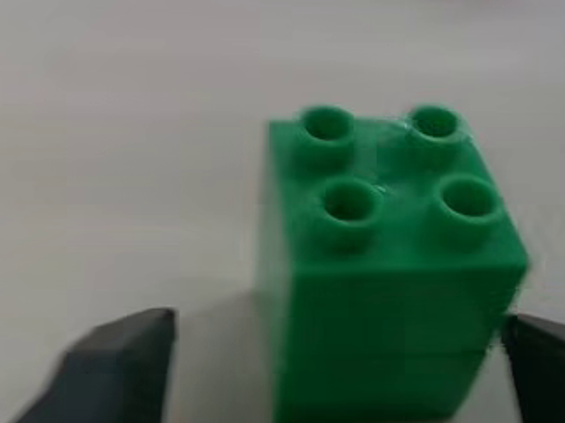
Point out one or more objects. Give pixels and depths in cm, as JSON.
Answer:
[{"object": "green cube", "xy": [389, 270], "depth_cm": 8.5}]

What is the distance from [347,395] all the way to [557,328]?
0.03 meters

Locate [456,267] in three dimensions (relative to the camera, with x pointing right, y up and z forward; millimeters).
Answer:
(22, -7, 85)

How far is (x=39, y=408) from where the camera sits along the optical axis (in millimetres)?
70

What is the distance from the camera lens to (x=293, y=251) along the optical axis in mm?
86

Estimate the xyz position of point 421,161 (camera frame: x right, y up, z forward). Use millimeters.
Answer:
(20, 7, 99)

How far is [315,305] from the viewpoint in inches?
3.47

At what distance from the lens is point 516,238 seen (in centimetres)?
8.8

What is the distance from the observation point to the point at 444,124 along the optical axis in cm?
10.3

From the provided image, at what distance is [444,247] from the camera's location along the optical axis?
0.09 meters

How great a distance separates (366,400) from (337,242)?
0.03 metres

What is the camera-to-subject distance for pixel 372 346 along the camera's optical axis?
94 mm

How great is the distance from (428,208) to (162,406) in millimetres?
45

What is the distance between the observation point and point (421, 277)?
86 mm
